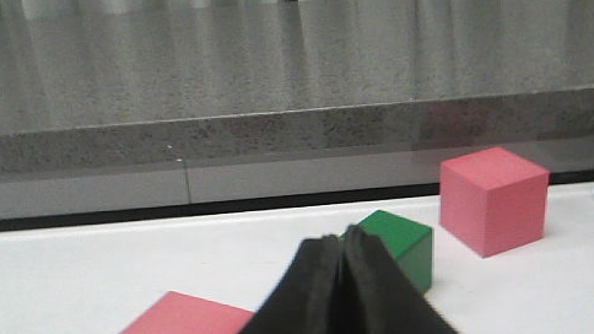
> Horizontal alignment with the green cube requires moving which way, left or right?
Right
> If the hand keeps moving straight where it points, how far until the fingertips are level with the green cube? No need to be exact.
25 cm
